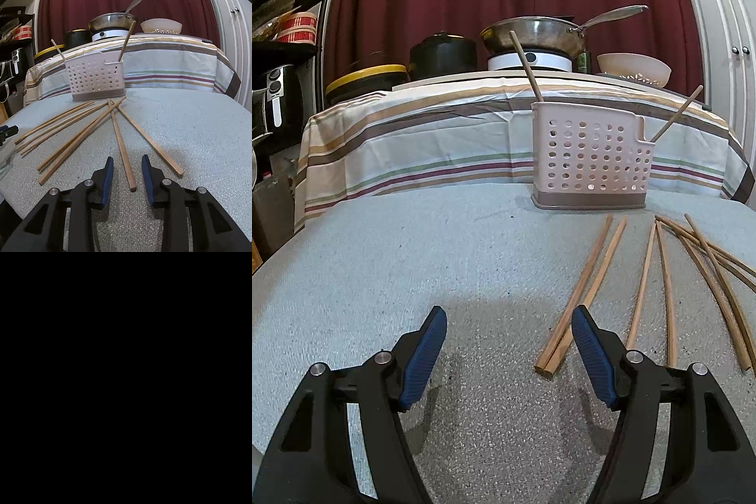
<question>In this image, is the pink perforated utensil holder at <591, 155> over 20cm away from the camera?
a. No
b. Yes</question>
<answer>b</answer>
<question>How long would a straight line from the pink perforated utensil holder at <591, 155> to the grey table at <393, 271> be?
a. 59.2cm
b. 127.0cm
c. 272.2cm
d. 27.6cm</question>
<answer>d</answer>
<question>how far past the grey table at <393, 271> is the burner at <548, 62>, depth-wise
a. 25.8cm
b. 48.8cm</question>
<answer>a</answer>
<question>Need to know the nearer one: the striped cloth at <432, 147> or the spot at <402, 216>.
a. the spot at <402, 216>
b. the striped cloth at <432, 147></question>
<answer>a</answer>
<question>Need depth of the spot at <515, 78> from the camera.
a. 67.4cm
b. 42.9cm</question>
<answer>b</answer>
<question>Which lies at a shorter distance from the camera: the spot at <536, 198> or the spot at <357, 371>?
a. the spot at <536, 198>
b. the spot at <357, 371></question>
<answer>b</answer>
